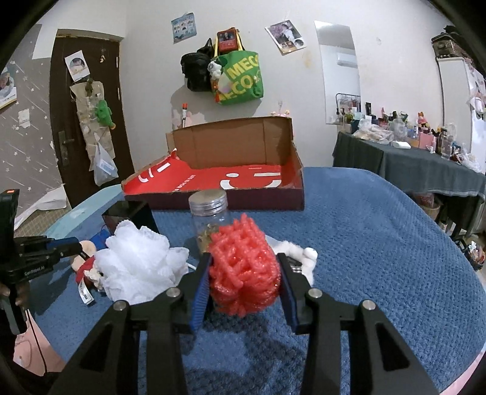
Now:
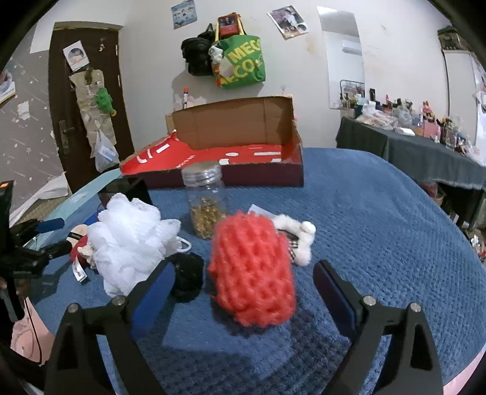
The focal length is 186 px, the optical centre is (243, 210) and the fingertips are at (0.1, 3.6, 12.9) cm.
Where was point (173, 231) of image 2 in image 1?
[182, 259]
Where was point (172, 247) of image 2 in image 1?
[180, 273]
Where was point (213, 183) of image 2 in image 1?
[219, 212]
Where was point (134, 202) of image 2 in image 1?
[142, 230]
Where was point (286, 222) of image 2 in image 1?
[289, 248]
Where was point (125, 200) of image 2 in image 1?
[134, 229]
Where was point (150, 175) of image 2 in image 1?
[153, 197]
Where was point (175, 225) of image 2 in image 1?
[183, 253]
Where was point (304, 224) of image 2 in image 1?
[306, 250]
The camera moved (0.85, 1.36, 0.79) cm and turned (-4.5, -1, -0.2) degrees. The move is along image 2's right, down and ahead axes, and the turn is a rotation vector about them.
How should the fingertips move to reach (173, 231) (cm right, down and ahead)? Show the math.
Same point in image 1: (182, 259)
Lens distortion: small
With the camera's turn undone = (182, 259) rotated by (4.5, 1, 0.2) degrees = (186, 243)
Parallax in x = 186 - 173 = 13 px
Pixels from centre = 186 - 243 = -57 px
Depth = (focal length × move right - pixels from centre × move ahead) / parallax = (186 × 0.85 - (-57) × 0.79) / 13 = (158.1 - (-45.03)) / 13 = 203.13 / 13 = 15.6 cm
Right of the camera ≈ -6.2 cm
Down from the camera ≈ 1.8 cm
From the fingertips = (right, down, depth) - fingertips = (-6.2, 1.8, 15.6) - (0.1, 3.6, 12.9) = (-6.3, -1.8, 2.7) cm
Between the fingers? no
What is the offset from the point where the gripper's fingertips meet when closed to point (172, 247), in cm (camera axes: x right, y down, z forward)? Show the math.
Same point in image 1: (180, 273)
Lens distortion: small
With the camera's turn undone = (180, 273) rotated by (4.5, 1, 0.2) degrees = (185, 257)
Parallax in x = 185 - 172 = 13 px
Pixels from centre = 185 - 243 = -58 px
Depth = (focal length × move right - pixels from centre × move ahead) / parallax = (186 × 0.85 - (-58) × 0.79) / 13 = (158.1 - (-45.82)) / 13 = 203.92 / 13 = 15.7 cm
Right of the camera ≈ -6.4 cm
Down from the camera ≈ 3.3 cm
From the fingertips = (right, down, depth) - fingertips = (-6.4, 3.3, 15.7) - (0.1, 3.6, 12.9) = (-6.5, -0.3, 2.8) cm
Between the fingers? no
